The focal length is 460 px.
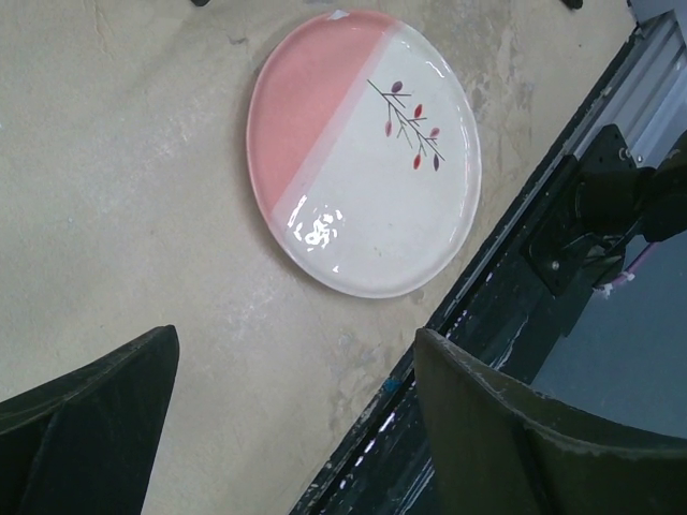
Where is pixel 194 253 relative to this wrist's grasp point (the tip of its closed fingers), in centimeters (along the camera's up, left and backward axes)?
(2.7, 7.8, -13.8)

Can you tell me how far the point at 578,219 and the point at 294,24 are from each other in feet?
1.090

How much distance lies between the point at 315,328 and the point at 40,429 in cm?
26.4

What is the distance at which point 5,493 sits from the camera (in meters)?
0.063

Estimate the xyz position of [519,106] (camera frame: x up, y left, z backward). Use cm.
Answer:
(14.3, -16.6, -44.9)

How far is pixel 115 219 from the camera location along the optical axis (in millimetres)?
261

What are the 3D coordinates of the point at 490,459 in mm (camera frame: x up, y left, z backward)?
(-37, -26, -85)

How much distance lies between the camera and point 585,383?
50.1 centimetres

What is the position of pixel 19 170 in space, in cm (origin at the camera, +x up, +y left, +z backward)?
(4.6, 17.2, -23.5)

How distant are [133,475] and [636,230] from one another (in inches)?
18.35

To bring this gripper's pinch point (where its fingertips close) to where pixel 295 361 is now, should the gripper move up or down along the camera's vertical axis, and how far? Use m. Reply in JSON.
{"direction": "down", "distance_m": 0.048}

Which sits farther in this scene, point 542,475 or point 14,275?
point 14,275

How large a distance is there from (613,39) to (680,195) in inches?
9.63

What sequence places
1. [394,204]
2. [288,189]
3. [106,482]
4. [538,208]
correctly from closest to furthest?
[106,482] → [288,189] → [394,204] → [538,208]

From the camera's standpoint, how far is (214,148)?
0.291m

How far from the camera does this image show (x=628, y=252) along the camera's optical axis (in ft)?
1.752

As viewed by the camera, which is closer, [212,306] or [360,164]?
[212,306]

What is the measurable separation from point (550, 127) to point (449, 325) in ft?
0.765

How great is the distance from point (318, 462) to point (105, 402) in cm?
27.3

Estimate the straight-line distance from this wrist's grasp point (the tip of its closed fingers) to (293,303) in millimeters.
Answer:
177

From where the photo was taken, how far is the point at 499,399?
88 millimetres

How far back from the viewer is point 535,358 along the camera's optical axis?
0.455 meters

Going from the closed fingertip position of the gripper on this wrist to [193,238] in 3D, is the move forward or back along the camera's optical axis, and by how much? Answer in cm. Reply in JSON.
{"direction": "forward", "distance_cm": 13.7}

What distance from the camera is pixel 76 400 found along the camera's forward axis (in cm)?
8.4

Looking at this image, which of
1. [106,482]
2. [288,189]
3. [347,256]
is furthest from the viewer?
[347,256]

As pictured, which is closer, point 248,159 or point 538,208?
point 248,159

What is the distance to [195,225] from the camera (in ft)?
0.936
